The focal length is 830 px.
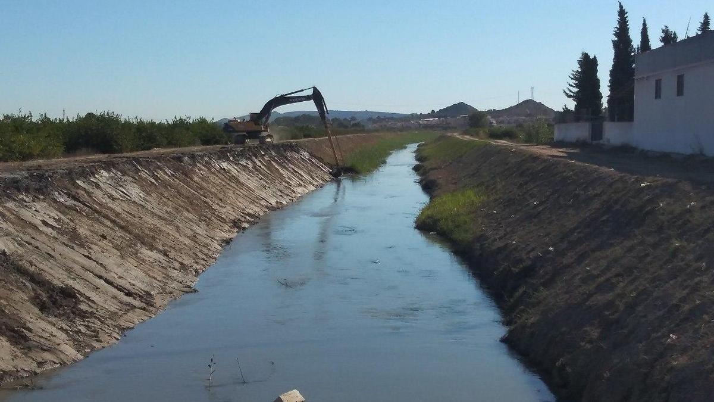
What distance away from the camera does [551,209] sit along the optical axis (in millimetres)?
21906

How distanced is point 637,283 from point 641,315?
1.30 m

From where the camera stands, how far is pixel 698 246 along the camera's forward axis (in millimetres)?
12289

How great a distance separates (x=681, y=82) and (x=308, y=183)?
23843 millimetres

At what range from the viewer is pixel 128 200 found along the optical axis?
74.7 ft

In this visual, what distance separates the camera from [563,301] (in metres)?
13.5

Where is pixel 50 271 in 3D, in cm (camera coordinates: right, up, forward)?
(-526, -122, 1425)

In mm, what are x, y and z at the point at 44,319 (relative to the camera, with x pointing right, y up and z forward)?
(-4794, -1819, 12750)

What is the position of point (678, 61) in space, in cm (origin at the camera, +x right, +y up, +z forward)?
(1169, 506, 3017)

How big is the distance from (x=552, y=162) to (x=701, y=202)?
1533 centimetres

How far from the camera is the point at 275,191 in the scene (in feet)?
131

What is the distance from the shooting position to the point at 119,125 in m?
43.2

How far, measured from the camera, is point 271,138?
5416 cm

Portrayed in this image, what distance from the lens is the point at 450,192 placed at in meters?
37.6

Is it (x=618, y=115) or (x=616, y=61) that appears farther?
(x=616, y=61)

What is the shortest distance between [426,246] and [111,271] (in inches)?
434

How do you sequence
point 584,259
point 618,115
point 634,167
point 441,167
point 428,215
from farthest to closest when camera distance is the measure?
point 441,167 > point 618,115 > point 428,215 > point 634,167 > point 584,259

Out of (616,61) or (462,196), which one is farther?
(616,61)

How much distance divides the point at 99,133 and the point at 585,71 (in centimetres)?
3630

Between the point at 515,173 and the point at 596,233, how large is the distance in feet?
55.1

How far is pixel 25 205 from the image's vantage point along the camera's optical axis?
16.9 m

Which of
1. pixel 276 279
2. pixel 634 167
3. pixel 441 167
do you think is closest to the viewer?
pixel 276 279

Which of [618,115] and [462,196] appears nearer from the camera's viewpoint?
[462,196]
